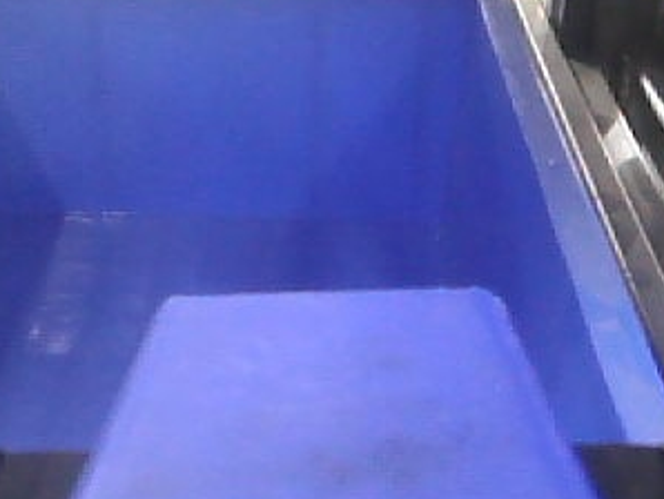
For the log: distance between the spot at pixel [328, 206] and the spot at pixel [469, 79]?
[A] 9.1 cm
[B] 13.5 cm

[B] 13.5 cm

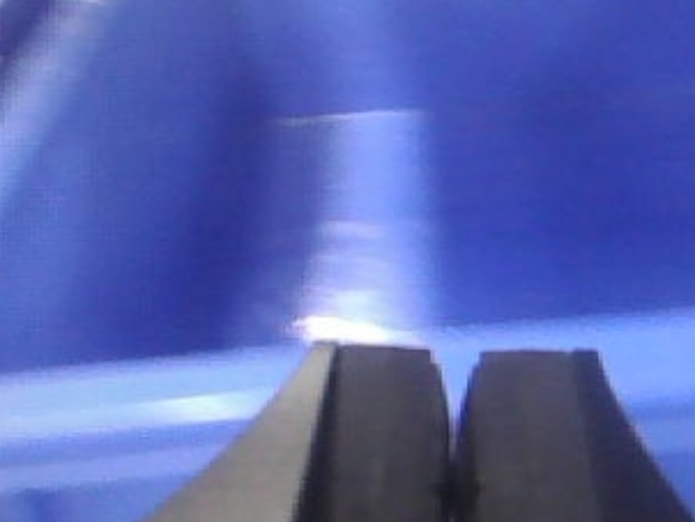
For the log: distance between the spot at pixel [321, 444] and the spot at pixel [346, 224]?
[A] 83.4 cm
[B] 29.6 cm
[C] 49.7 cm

[C] 49.7 cm

